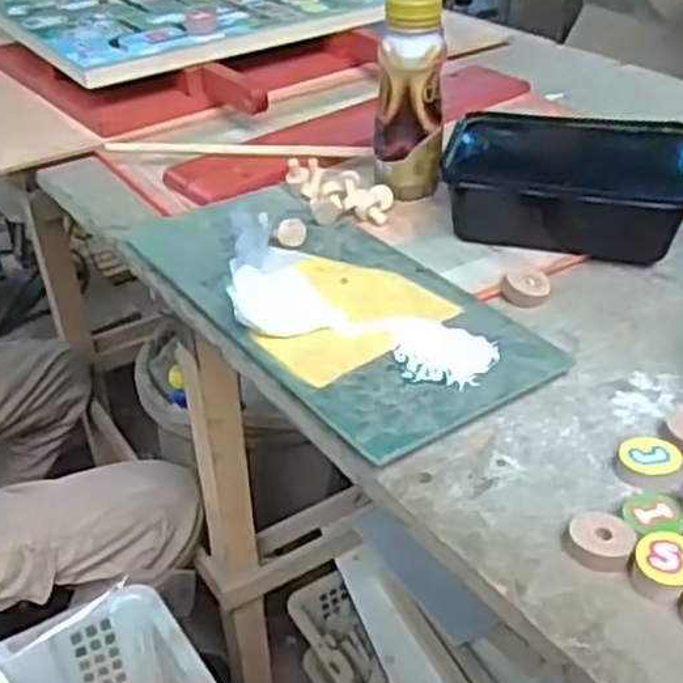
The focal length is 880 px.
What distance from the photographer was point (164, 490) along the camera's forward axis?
90.5cm

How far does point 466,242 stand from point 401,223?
2.20 inches

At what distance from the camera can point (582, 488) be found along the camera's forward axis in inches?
17.55

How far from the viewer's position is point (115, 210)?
2.329 ft

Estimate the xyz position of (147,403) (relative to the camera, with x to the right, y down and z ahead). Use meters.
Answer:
(-0.254, 0.081, 1.145)

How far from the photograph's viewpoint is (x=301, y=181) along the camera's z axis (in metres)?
0.706

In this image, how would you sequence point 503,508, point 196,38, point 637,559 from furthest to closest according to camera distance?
point 196,38
point 503,508
point 637,559

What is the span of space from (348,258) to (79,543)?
0.443 metres

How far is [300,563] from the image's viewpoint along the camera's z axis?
1.008m

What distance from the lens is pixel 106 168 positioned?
0.769m

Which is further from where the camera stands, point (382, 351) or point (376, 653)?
point (376, 653)

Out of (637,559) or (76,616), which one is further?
(76,616)

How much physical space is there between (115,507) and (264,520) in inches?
8.79

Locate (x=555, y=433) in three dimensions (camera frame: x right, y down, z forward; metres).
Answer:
(0.116, 0.050, 0.480)

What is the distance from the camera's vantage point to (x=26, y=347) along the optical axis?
3.774 feet

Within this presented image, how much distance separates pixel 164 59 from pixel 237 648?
670mm

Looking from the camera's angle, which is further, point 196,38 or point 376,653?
point 376,653

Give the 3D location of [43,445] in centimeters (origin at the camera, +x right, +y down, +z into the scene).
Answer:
(-41.0, 14.3, 119.9)

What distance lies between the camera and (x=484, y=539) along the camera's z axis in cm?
41.9

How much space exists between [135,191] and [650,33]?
1.885 m

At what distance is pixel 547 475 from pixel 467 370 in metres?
0.081

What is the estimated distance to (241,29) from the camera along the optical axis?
0.866m

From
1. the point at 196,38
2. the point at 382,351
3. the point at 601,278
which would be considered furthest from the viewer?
the point at 196,38
